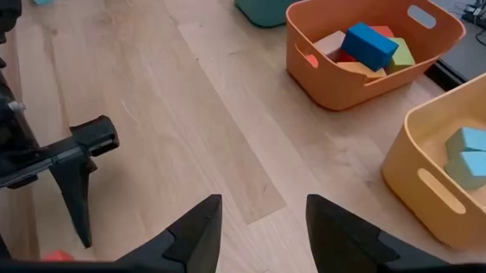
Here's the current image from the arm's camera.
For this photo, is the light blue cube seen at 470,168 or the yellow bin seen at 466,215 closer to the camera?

The yellow bin

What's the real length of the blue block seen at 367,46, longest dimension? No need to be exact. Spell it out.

Seven centimetres

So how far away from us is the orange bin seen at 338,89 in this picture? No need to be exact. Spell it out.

Thirty-two centimetres

